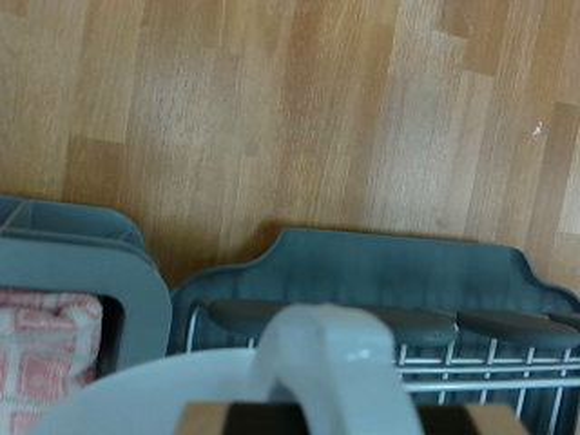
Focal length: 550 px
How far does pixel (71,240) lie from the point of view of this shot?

Roughly 191 mm.

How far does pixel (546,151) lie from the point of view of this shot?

Roughly 398 mm.

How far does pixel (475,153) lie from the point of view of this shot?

Roughly 377 mm.

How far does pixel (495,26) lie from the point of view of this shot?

Roughly 369 mm.

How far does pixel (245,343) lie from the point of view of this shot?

Roughly 310 mm.

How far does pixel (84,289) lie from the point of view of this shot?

Roughly 185 mm.

